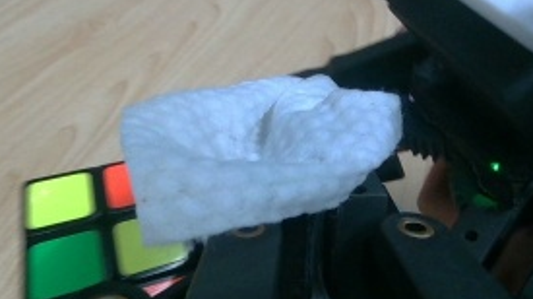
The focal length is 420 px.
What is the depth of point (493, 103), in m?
0.085
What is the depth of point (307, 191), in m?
0.078
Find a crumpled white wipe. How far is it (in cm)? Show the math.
Position in the image: (258, 152)
Endpoints: (132, 178), (401, 118)
Size in pixels = √((401 − 132)² + (178 − 118)²) = 276 px
True size ≈ 5.6 cm
Distance from the camera = focal length × true size / size in pixels = 420 × 5.6 / 276 = 8.5 cm
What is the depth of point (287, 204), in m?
0.077
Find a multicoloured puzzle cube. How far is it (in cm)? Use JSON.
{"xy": [84, 237], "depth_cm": 9.9}
